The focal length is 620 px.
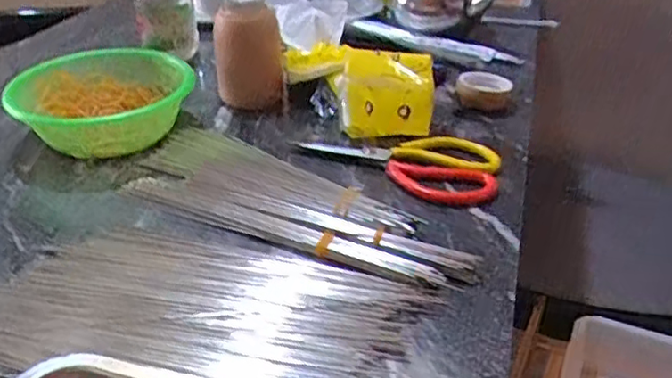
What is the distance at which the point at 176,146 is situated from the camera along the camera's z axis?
68.6cm

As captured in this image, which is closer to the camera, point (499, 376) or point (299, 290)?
point (499, 376)

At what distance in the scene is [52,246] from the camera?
533mm

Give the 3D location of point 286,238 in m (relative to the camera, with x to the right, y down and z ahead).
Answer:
(-0.042, 0.042, 0.524)

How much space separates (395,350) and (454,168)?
24.4cm

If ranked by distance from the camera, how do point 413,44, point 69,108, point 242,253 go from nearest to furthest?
point 242,253, point 69,108, point 413,44

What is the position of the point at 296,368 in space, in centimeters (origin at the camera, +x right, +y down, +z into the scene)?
(-2.6, 11.6, 40.2)

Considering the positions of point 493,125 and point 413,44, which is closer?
point 493,125

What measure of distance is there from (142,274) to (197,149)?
0.21 meters

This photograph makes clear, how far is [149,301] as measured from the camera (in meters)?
0.46

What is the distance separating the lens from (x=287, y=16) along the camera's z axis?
1.04 m

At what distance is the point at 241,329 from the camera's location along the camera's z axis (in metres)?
0.43

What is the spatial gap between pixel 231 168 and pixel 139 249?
0.426 feet

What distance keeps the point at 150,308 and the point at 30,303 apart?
0.09 metres

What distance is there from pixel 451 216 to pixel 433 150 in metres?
0.10

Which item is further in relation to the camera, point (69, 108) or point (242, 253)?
point (69, 108)

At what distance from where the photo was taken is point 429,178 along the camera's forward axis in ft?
1.99

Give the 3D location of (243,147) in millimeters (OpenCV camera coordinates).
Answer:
(-97, -44, 650)

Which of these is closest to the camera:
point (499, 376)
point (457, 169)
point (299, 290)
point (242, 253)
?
point (499, 376)

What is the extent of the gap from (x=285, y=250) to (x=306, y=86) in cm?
33.5

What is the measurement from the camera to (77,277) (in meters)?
0.49

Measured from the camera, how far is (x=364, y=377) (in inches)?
15.88

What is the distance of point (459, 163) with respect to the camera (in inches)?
24.31
